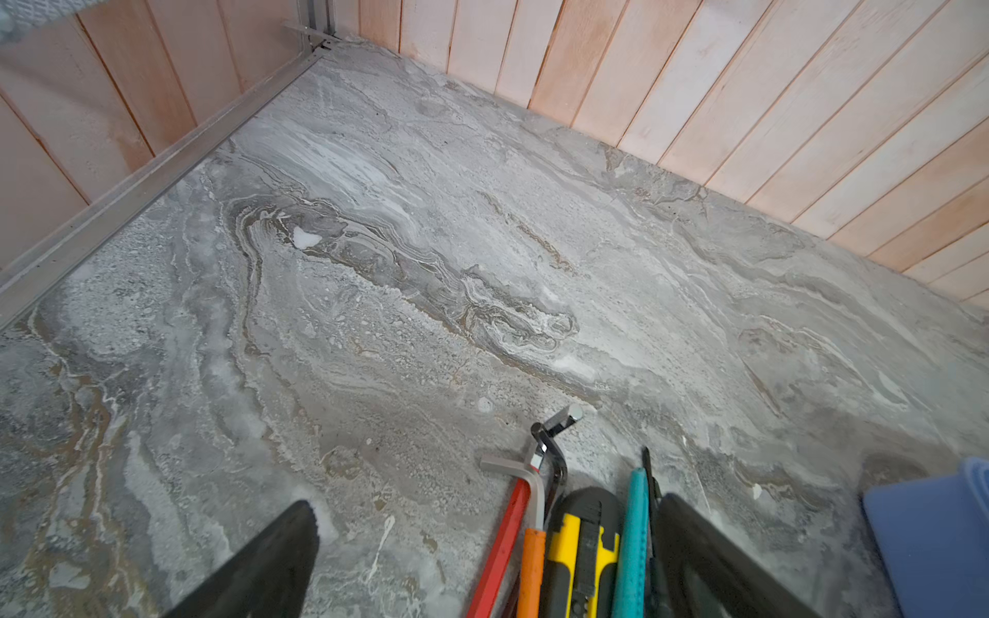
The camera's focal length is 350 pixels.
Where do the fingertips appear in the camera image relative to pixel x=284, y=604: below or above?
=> above
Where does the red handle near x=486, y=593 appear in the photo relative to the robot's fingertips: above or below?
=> below
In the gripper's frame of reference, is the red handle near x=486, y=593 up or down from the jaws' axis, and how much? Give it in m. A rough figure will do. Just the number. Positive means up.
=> -0.12
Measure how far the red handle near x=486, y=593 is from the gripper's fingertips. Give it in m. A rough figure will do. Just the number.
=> 0.12
